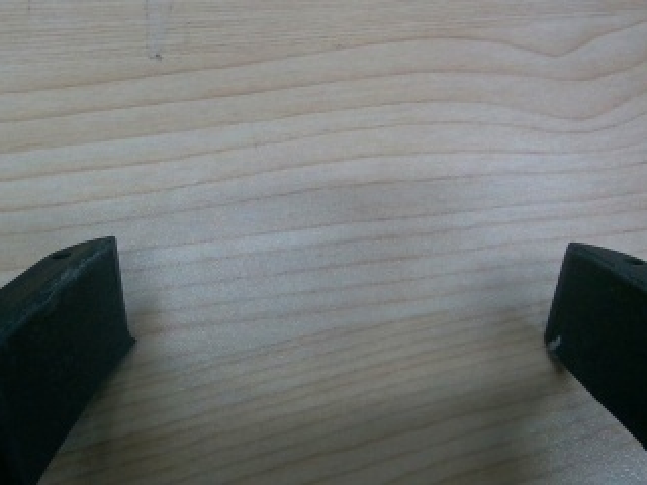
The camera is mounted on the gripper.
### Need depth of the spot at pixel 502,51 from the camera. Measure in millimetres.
157 millimetres

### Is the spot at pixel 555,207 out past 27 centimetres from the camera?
No

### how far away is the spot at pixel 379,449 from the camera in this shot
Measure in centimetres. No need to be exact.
11 centimetres

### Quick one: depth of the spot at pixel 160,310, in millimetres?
114 millimetres

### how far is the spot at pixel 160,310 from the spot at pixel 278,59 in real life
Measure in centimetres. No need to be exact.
9 centimetres

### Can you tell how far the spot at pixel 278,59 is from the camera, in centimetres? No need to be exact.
15 centimetres

